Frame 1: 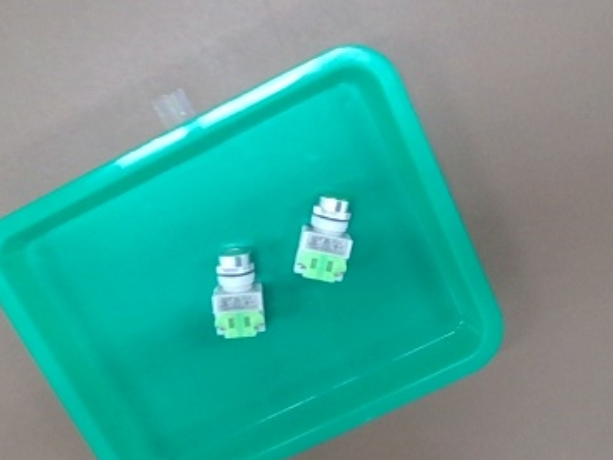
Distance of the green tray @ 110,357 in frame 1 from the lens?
50.8 cm
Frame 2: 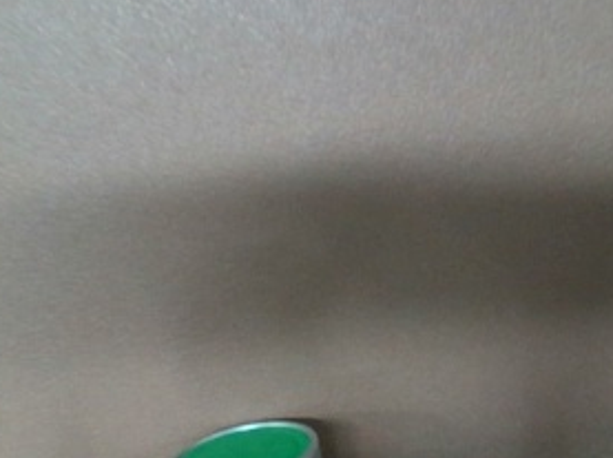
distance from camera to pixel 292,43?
14.3 cm
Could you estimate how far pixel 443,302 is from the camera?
15.0 cm
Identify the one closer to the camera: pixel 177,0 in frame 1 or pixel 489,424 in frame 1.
Pixel 177,0 in frame 1
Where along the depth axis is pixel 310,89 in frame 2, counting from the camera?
14.5 cm
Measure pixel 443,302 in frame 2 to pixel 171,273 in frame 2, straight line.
4.8 cm
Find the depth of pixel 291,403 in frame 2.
15.5 cm
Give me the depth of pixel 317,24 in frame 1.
47.2 cm
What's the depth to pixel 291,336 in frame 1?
51.4 cm
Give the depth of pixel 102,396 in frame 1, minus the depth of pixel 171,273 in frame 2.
35.4 cm
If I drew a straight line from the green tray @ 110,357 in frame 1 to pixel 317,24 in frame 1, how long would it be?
30.1 cm
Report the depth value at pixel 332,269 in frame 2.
15.0 cm
